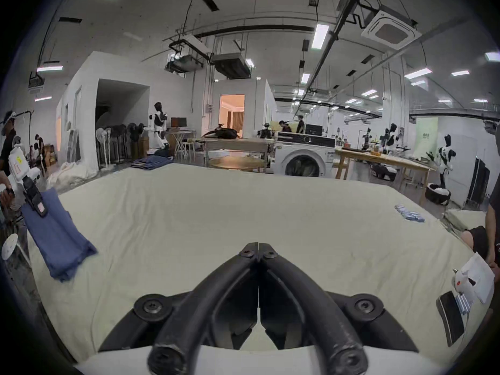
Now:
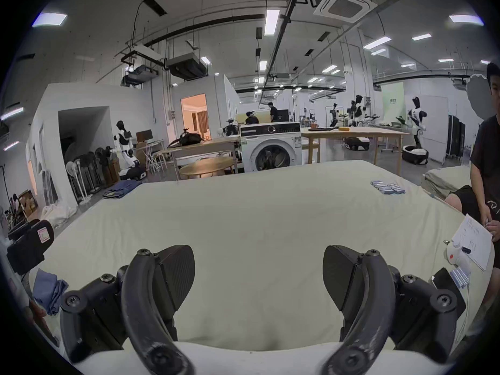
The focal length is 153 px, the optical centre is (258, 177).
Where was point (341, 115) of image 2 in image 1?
[373, 141]
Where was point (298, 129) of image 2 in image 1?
[332, 145]
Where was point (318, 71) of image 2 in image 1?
[357, 93]
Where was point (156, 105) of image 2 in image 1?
[195, 96]
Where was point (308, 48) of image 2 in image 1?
[350, 69]
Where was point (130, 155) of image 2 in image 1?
[162, 137]
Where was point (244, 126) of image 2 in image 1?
[281, 132]
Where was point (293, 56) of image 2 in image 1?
[336, 74]
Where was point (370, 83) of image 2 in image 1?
[406, 114]
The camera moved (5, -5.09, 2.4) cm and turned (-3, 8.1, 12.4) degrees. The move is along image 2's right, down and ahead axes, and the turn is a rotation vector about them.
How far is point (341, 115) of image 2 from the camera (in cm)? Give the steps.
Same point in image 1: (373, 141)
Lens distortion: too large to triangulate
Depth ≈ 556.8 cm
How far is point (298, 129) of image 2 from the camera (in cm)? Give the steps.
Same point in image 1: (332, 145)
Lens distortion: too large to triangulate
Depth ≈ 138.8 cm
